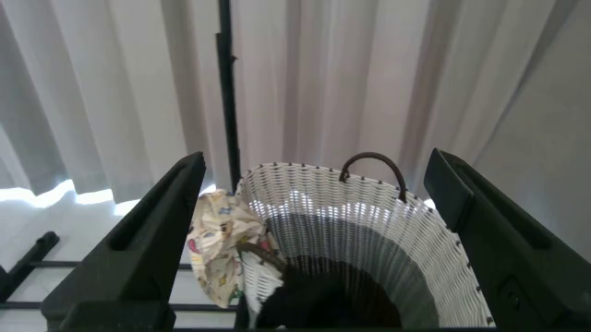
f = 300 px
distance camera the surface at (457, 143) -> 1145 mm
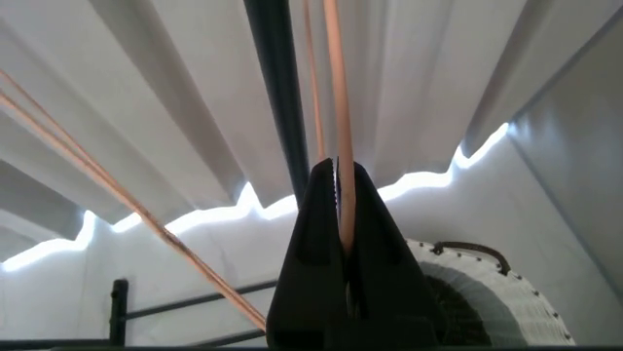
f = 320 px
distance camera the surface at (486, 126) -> 1067 mm
